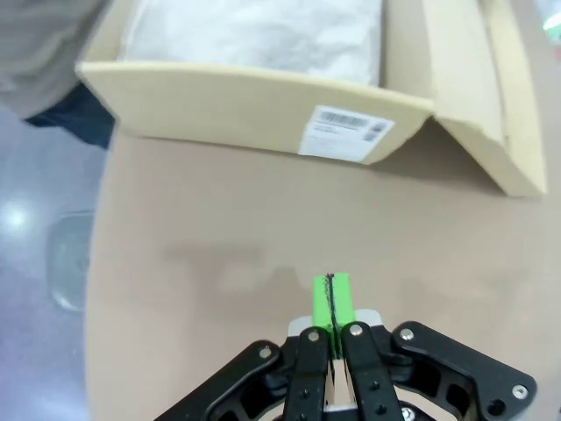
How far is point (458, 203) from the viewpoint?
28.0cm

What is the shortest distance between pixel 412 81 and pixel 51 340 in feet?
4.959

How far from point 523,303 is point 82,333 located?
4.553 ft

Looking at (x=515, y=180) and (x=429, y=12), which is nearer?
(x=429, y=12)

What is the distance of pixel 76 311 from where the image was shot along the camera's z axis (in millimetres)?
1067

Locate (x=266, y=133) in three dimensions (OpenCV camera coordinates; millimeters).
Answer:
(-12, -60, 228)

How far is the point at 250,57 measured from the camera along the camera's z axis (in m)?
0.203

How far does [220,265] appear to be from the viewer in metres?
0.253

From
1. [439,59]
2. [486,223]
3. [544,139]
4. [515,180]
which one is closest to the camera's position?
[439,59]

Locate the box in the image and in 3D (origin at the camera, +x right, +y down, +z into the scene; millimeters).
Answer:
(220,106), at (-39, -69, 190)

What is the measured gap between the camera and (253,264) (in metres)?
0.256

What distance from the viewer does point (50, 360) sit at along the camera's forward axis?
1.025 metres

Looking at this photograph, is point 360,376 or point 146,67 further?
point 146,67

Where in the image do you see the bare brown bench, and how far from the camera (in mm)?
(220, 264), 253 mm

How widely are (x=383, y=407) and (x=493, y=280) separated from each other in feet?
0.919

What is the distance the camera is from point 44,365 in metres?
1.018

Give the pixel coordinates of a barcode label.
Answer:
(345, 134)

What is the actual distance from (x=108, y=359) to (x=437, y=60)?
0.342 metres

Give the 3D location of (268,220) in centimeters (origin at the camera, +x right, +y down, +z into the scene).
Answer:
(-1.1, 0.4, 26.1)

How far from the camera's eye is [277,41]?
0.203 m
